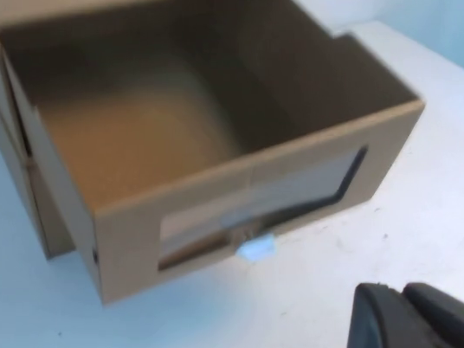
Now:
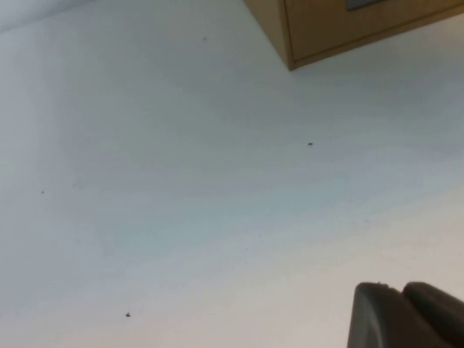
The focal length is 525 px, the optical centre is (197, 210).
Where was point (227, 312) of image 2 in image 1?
out of view
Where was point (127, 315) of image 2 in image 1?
out of view
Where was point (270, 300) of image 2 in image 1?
out of view
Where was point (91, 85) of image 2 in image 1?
out of view
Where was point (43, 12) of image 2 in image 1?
out of view
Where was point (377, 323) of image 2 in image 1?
on the gripper
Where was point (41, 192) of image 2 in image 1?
out of view
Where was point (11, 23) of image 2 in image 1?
out of view
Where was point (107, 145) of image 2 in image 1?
out of view
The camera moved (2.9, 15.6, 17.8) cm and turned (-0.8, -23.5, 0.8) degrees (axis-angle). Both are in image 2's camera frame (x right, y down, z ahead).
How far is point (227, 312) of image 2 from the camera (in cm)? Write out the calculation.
Same point in image 1: out of view, so can't triangulate
Depth ≈ 28.8 cm
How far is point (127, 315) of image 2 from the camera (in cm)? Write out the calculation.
Same point in image 1: out of view, so can't triangulate
Depth ≈ 30.6 cm
